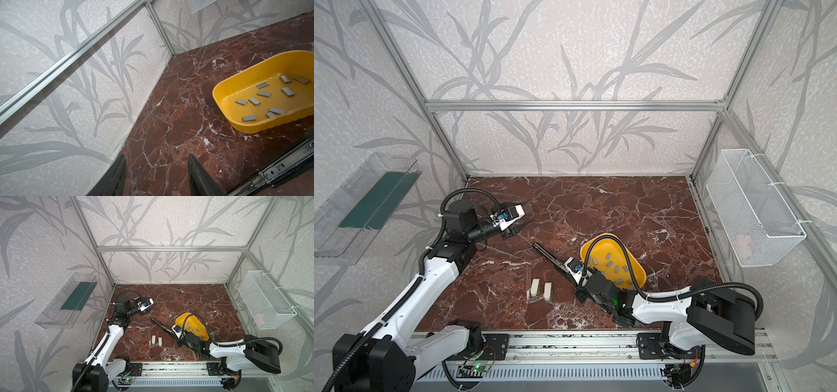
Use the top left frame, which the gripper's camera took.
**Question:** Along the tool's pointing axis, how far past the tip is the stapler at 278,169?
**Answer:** Around 0.05 meters

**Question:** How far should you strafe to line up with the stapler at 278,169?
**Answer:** Right: 0.20 meters

